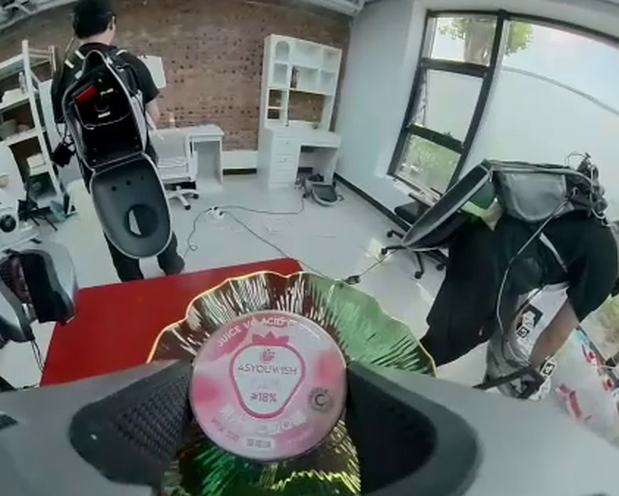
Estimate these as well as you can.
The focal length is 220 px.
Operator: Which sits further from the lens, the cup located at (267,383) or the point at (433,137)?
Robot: point at (433,137)
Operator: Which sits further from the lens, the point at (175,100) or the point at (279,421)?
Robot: point at (175,100)
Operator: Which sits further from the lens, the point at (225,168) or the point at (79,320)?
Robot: point at (225,168)
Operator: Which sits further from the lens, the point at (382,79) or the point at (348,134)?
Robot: point at (348,134)
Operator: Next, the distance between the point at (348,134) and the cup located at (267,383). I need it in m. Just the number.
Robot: 3.69
